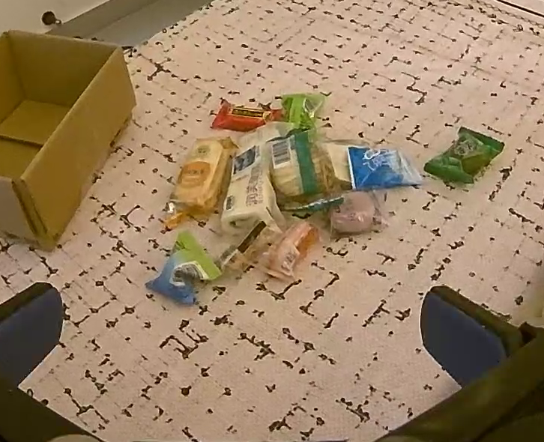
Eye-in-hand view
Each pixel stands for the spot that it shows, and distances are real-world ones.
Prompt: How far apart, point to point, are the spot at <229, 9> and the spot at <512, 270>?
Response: ~506 mm

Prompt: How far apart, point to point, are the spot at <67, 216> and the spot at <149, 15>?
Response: ~1344 mm

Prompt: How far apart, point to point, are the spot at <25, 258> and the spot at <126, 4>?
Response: ~1378 mm

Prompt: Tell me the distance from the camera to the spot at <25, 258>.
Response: ~459 mm

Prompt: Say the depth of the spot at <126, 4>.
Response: ~1617 mm

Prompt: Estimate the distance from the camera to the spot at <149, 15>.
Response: ~1635 mm

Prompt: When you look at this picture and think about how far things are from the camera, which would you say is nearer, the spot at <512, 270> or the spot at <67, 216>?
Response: the spot at <512, 270>

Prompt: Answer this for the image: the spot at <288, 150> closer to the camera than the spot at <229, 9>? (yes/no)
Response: yes

